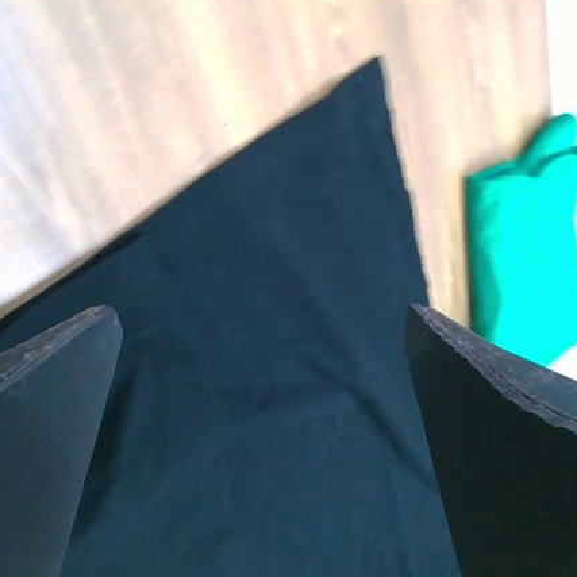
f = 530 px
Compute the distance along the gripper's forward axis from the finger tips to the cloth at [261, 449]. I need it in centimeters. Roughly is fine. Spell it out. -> four centimetres
